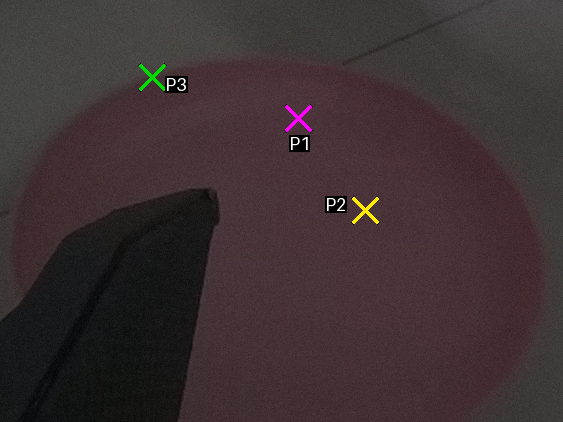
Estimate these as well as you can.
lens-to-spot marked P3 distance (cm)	32
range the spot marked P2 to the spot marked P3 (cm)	11
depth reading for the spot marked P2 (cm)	32
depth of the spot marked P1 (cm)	34
